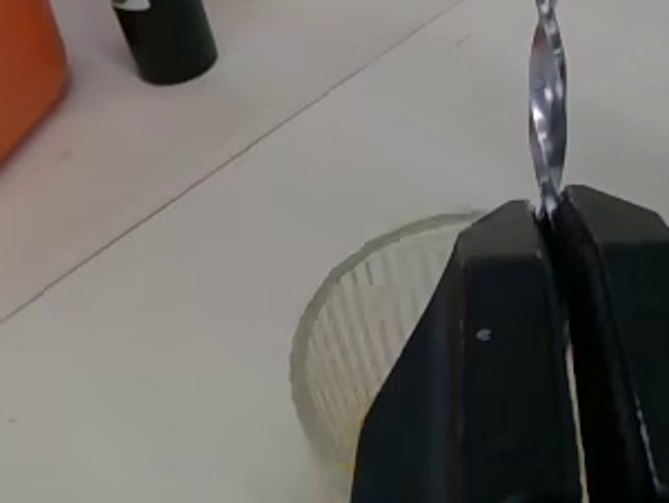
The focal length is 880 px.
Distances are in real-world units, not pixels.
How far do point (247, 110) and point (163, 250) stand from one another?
0.081m

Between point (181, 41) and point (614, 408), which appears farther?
point (181, 41)

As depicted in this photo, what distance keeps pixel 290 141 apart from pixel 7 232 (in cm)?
11.3

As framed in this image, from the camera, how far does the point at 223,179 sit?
1.180ft

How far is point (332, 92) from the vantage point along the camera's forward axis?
386 millimetres

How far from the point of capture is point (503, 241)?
0.258 feet

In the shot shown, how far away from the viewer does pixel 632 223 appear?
0.251 feet

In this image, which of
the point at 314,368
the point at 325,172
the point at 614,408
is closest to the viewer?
the point at 614,408

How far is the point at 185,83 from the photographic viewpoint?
1.341ft

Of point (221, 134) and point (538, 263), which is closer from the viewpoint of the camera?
point (538, 263)

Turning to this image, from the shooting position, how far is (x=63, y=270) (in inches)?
13.46

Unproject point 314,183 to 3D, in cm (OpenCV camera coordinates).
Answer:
(-0.7, -2.7, 34.9)

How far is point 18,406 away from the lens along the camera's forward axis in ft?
0.997

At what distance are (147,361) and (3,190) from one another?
0.121 meters

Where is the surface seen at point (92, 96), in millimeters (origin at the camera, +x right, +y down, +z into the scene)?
(-108, -70, 413)

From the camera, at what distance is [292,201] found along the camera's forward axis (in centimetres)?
34.4
